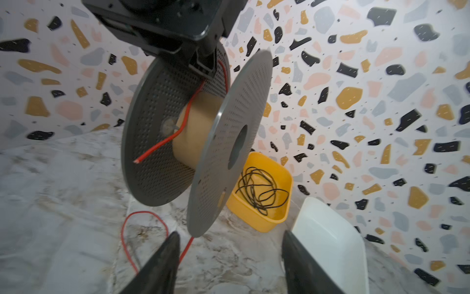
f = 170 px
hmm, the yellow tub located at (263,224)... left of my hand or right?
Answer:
My answer: right.
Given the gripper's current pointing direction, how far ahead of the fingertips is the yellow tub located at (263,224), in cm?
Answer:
It's 20.0 cm.
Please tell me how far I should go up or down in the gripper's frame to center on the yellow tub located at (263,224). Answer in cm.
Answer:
It's 23.4 cm down.
